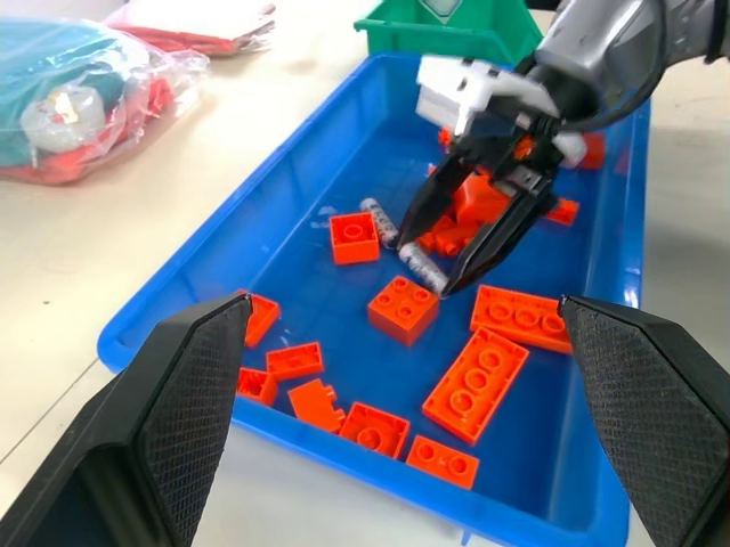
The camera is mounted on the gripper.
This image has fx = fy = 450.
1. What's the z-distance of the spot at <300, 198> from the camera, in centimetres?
32.7 centimetres, roughly.
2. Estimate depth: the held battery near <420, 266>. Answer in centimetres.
Looks like 27.9 centimetres.
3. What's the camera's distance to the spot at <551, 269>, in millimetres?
The spot at <551, 269> sits about 284 millimetres away.
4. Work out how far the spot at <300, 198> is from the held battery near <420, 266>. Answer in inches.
That's roughly 4.2 inches.
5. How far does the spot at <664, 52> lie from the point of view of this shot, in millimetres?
Roughly 232 millimetres from the viewpoint.
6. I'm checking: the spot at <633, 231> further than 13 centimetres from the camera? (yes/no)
Yes.
